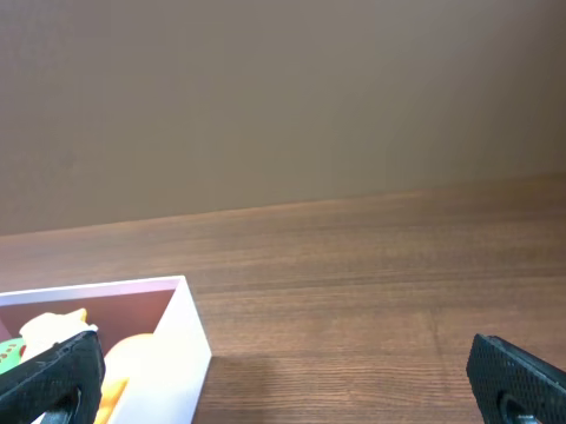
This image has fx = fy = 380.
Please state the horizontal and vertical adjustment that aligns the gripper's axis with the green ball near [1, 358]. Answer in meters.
0.235 m to the left and 0.161 m down.

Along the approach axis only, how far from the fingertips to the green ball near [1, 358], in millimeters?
152 mm.

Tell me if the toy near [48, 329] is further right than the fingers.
No.

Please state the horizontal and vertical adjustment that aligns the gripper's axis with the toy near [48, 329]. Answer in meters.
0.187 m to the left and 0.128 m down.

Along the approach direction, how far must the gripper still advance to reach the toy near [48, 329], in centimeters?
14.9 cm.

